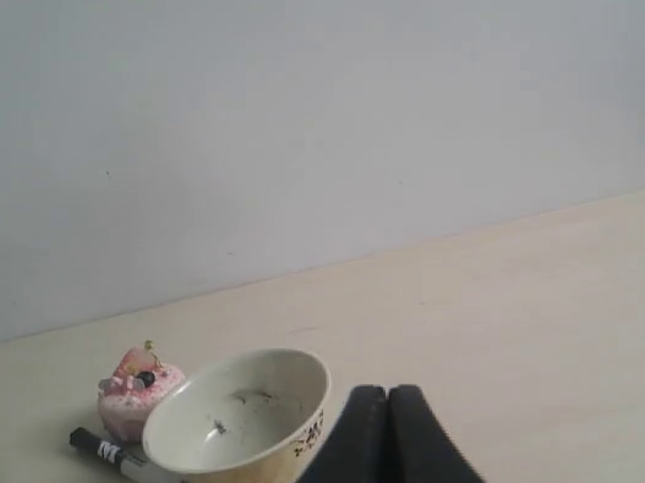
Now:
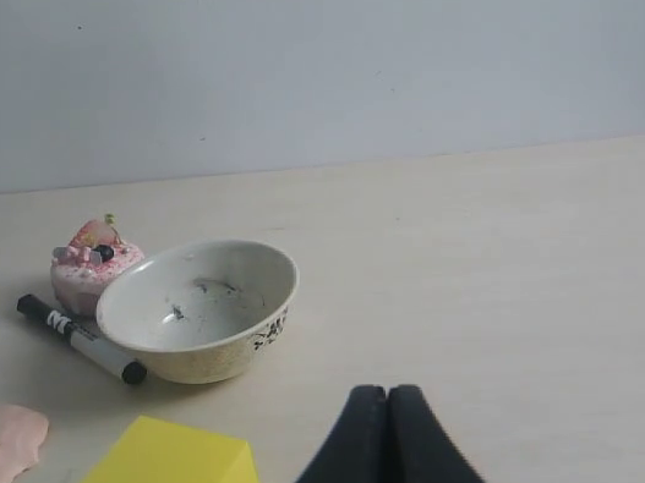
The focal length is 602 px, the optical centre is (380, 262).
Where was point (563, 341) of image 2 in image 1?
[601, 408]
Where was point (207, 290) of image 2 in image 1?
[246, 401]
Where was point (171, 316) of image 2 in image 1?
[214, 431]
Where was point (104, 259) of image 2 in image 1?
[147, 385]
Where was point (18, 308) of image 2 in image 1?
[71, 442]
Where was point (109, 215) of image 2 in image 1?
[148, 342]
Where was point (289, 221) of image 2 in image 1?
[318, 321]
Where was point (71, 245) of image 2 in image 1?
[115, 375]
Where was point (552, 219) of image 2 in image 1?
[573, 284]
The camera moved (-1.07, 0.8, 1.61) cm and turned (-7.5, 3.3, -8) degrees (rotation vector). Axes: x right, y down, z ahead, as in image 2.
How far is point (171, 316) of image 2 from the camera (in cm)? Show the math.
Match in image 1: (214, 431)
Lens distortion: small
Corrected for the turn = (214, 431) rotated by (7.5, -3.3, 8) degrees = (164, 324)
Shift in y = 324 - 316 = 8 px, too small to triangulate
Estimated depth ≈ 43.8 cm
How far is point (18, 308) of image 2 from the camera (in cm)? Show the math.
Match in image 1: (71, 442)
Lens distortion: small
Corrected for the turn = (71, 442) rotated by (7.5, -3.3, 8) degrees = (18, 317)
Shift in y = 317 - 308 = 9 px, too small to triangulate
Estimated depth ≈ 47.1 cm
